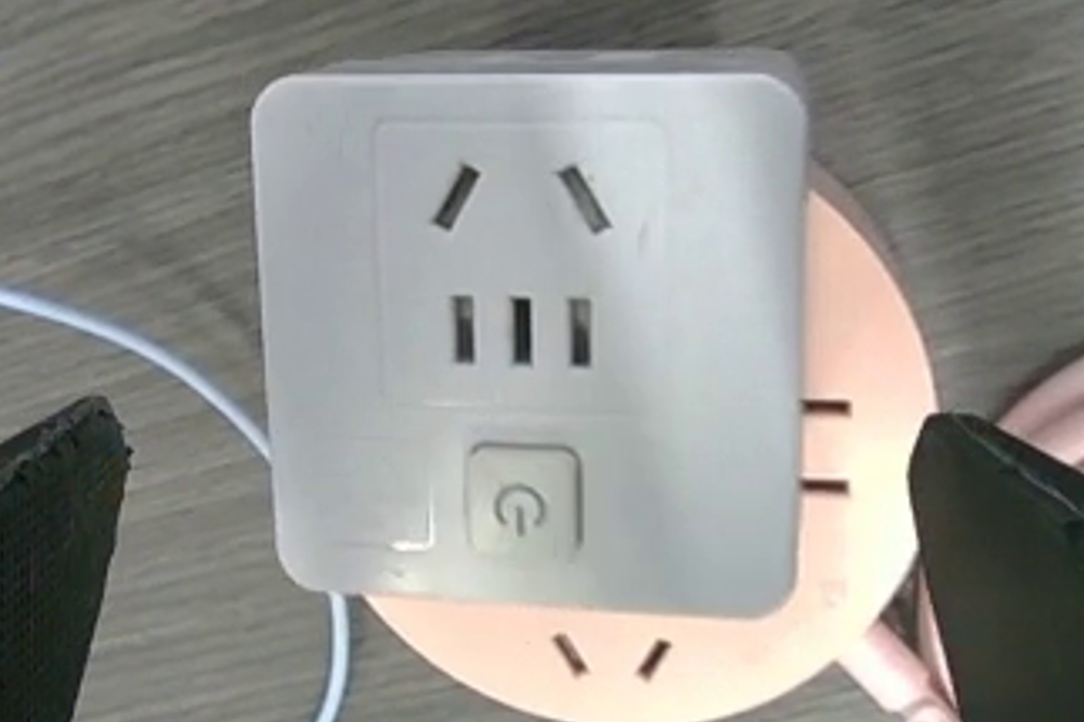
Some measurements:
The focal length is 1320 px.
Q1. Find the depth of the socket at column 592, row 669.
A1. 8.4 in

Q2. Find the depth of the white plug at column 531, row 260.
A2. 5.4 in

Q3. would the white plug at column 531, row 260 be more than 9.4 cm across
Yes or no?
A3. no

